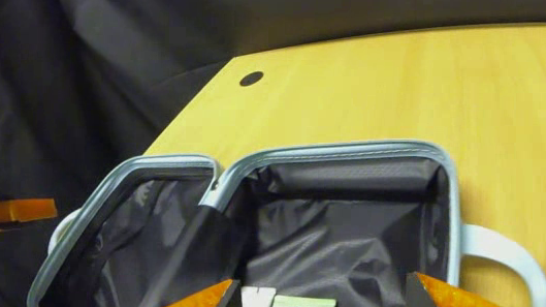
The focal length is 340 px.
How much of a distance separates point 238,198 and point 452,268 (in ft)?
0.741

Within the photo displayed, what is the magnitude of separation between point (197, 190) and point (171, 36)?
1.772ft

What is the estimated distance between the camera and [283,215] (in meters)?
0.362

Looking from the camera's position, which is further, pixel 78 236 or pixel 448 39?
pixel 448 39

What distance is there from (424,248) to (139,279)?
1.002 ft

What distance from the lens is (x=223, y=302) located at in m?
0.123

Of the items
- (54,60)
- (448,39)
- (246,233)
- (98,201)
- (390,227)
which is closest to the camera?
(390,227)

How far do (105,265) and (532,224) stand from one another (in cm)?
48.5

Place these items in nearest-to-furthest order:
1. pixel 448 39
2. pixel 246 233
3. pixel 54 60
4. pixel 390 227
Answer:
pixel 390 227 < pixel 246 233 < pixel 448 39 < pixel 54 60

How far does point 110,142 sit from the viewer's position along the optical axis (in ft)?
2.809

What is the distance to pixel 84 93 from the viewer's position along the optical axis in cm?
76.0

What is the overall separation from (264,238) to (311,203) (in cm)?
6.8

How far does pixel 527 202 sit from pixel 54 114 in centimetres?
93.1

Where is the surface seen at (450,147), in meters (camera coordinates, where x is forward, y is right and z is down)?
(0.348, 0.207, -0.007)

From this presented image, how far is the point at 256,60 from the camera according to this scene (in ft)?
2.442

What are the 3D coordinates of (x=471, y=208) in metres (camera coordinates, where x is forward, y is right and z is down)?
(0.281, 0.194, 0.064)

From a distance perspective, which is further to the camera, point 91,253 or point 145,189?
point 145,189

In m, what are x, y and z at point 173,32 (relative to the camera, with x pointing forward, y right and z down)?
(0.731, -0.250, -0.327)

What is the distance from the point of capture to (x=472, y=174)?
30.7 centimetres

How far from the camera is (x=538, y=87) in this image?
0.348 metres

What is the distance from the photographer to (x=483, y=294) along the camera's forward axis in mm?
214

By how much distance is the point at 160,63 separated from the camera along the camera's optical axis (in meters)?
0.814

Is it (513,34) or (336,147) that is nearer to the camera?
(336,147)
